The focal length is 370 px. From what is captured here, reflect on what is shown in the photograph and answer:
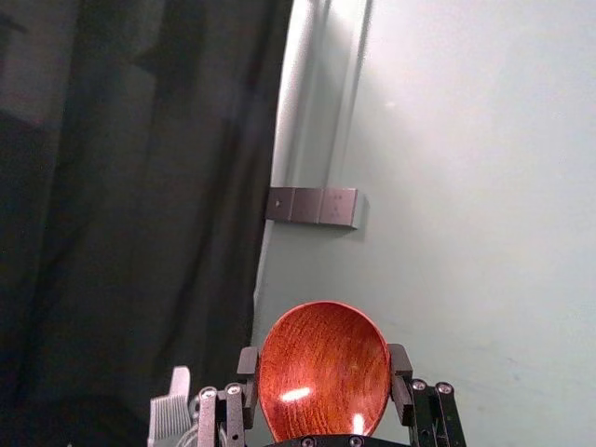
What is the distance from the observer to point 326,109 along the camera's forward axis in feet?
3.106

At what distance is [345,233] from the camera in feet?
2.803

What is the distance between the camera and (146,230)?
0.831 meters

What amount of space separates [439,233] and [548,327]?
0.239 m

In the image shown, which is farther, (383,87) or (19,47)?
(383,87)

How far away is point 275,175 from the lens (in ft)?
3.227

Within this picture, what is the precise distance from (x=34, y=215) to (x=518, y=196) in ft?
2.921

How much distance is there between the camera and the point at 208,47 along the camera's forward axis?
89.0cm

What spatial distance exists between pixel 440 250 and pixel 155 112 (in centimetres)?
68.5

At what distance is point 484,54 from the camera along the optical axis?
731 millimetres

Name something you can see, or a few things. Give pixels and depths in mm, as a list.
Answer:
- switches (312, 206): 869 mm

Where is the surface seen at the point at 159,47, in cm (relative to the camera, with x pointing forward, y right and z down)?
(81.6, -30.9, -39.8)

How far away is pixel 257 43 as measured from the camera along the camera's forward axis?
3.188 ft

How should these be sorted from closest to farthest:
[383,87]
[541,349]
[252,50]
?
[541,349], [383,87], [252,50]

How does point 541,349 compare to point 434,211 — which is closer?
point 541,349

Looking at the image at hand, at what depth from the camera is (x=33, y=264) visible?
0.687m

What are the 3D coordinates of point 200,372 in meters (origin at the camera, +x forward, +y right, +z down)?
(0.913, -0.242, 0.370)

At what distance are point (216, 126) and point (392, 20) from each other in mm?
495
